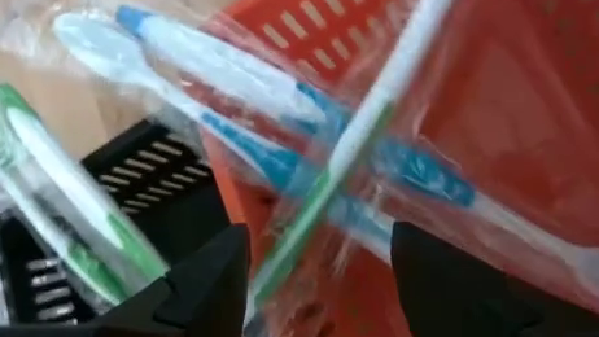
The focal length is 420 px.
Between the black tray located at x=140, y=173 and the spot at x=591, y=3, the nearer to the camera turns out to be the spot at x=591, y=3.
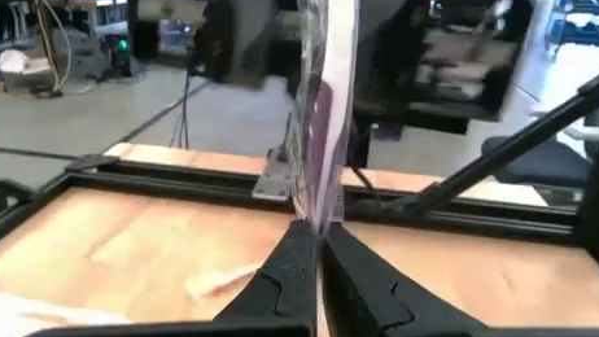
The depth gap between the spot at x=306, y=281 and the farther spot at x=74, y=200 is 0.500m.
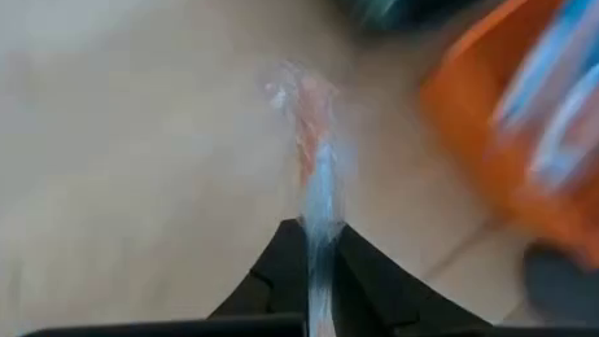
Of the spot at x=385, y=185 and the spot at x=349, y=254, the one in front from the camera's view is the spot at x=349, y=254.
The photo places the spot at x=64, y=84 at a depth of 0.177m.
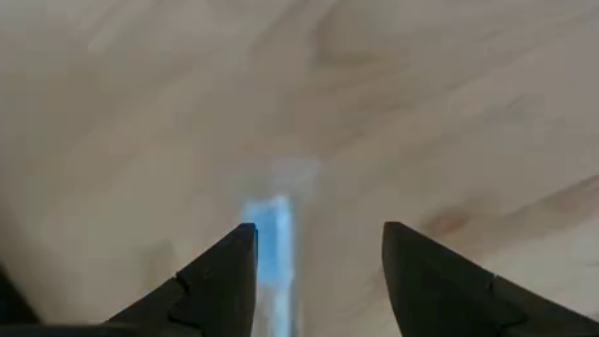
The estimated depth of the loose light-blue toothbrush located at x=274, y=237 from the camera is 0.152m.
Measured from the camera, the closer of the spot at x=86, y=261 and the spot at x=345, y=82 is the spot at x=345, y=82.
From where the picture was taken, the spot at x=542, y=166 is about 0.140m away.
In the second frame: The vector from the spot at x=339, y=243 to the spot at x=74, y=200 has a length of 0.581m.
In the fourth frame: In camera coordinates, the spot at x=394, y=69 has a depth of 0.133m.
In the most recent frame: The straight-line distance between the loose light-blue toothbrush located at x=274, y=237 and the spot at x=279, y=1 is 0.080m.
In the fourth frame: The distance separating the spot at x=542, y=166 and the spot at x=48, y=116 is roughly 0.169m.
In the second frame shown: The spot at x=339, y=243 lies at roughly 0.092m from the camera.
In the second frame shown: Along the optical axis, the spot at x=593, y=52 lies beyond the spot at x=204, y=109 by 0.897m.
